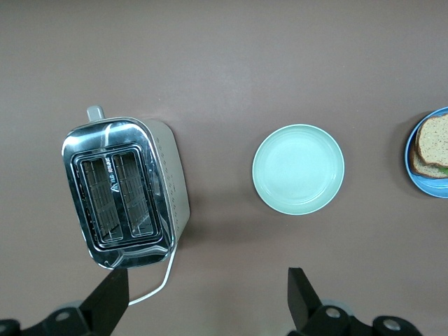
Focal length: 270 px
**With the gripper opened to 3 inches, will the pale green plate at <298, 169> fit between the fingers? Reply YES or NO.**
NO

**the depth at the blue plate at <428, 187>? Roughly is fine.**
Approximately 23 inches.

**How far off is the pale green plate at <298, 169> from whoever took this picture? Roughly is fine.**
The depth is 24 inches.

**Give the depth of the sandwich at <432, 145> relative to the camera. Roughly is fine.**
About 22 inches from the camera.

